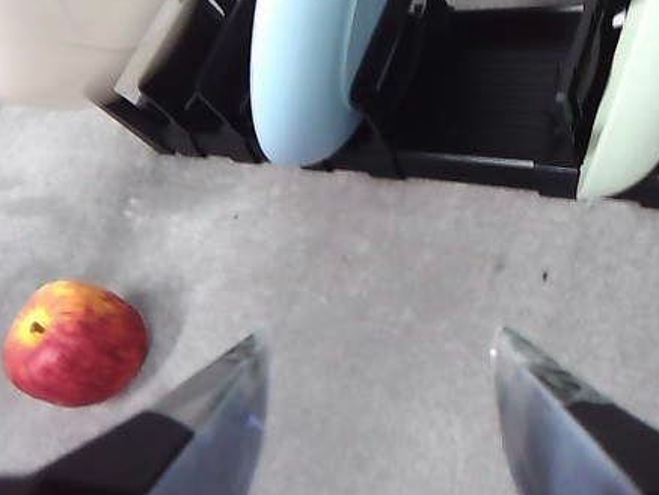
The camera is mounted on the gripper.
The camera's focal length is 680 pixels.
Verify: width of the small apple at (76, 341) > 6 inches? no
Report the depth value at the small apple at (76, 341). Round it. Maybe 38 centimetres.
